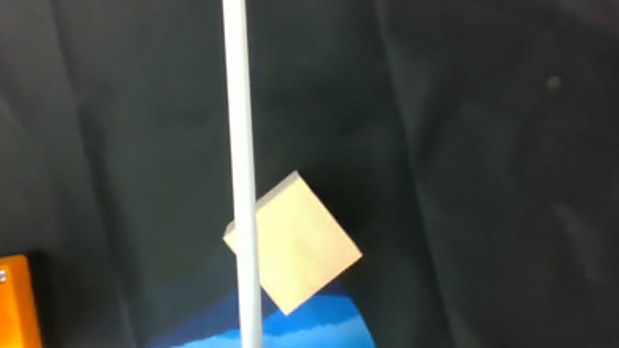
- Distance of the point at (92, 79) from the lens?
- About 46.2 centimetres.
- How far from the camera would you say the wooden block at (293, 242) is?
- About 42.1 centimetres.
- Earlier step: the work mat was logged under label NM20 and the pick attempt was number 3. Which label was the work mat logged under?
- NM20
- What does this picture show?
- It shows a pale tan block on a dark, creased surface, with a white bar crossing in front of it and a blue shape below.
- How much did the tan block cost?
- The photo can't tell me that.
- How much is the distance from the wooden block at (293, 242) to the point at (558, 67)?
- About 21.4 centimetres.
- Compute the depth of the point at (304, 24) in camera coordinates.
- About 47.0 centimetres.
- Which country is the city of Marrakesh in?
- Marrakesh is in Morocco.
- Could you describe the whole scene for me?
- A dark, wrinkled cloth-like surface fills most of the view, with a tan block sitting tilted near the lower middle. A long white bar runs from the top edge to the bottom, passing in front of the block. Part of an orange object shows at the lower left, and a blue shape sits at the bottom.
